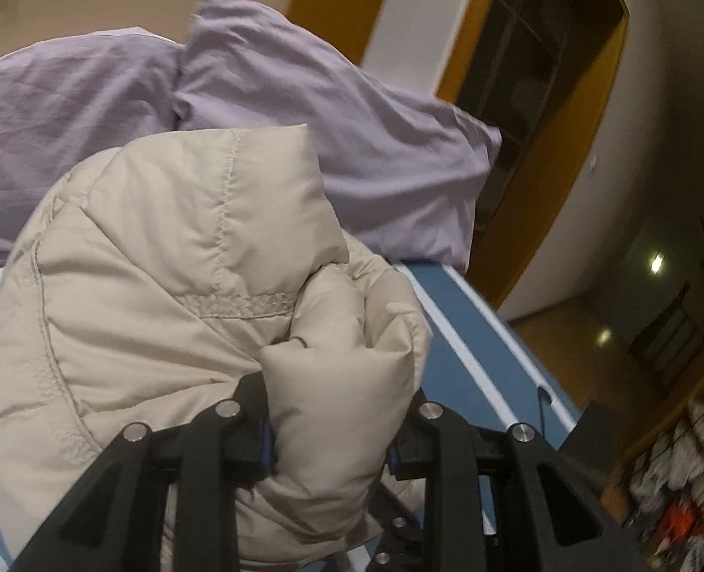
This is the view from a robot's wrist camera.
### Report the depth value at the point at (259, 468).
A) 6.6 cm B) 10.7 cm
A)

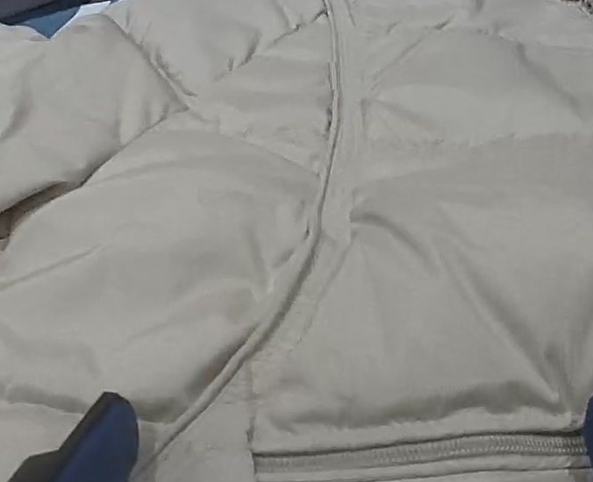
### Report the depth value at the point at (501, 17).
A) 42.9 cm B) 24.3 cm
B)

